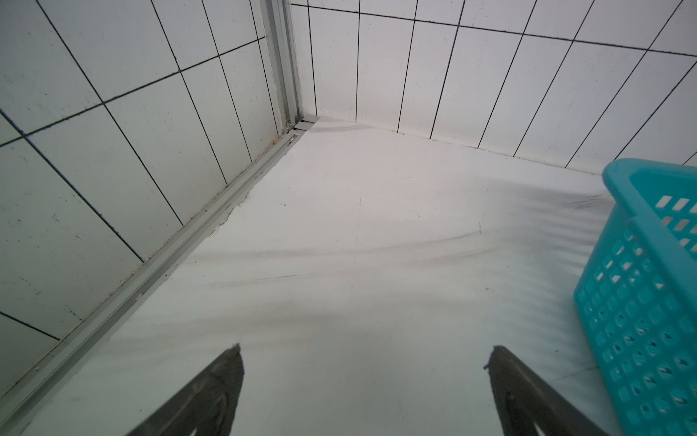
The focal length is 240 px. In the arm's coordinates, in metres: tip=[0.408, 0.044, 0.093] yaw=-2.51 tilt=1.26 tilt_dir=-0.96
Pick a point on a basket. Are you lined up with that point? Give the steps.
Basket: pixel (641, 302)
Going straight down, the gripper lands at: (349, 402)
Gap right in the picture: about 0.163 m
Gap up in the picture: about 0.035 m
Picture right, in the arm's axes = (cos(yaw), sin(yaw)) = (cos(-2.51), sin(-2.51)) = (-0.807, -0.590)
Picture up, in the arm's axes = (-sin(yaw), cos(yaw)) = (0.590, -0.807)
Move = gap right * picture right + gap up * picture up = 0.163 * (-0.807, -0.590) + 0.035 * (0.590, -0.807) = (-0.111, -0.124) m
Goal = tip + move = (0.408, 0.044) + (-0.111, -0.124) = (0.297, -0.080) m
Distance to move = sqrt((-0.111)^2 + (-0.124)^2) = 0.166 m
Lined up (within 0.02 m)? 0.166 >= 0.02, so no
